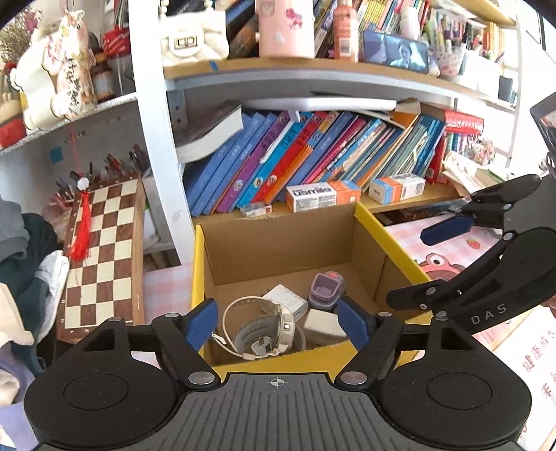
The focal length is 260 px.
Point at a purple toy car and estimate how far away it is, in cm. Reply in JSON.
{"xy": [326, 289], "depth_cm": 34.9}
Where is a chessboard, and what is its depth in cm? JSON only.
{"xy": [101, 253], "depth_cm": 33.1}
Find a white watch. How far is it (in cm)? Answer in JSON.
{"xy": [278, 322], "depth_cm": 28.2}
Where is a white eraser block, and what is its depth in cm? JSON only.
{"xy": [320, 326], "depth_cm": 29.0}
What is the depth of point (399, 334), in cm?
8.2
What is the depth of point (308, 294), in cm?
38.9
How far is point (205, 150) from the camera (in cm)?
40.0
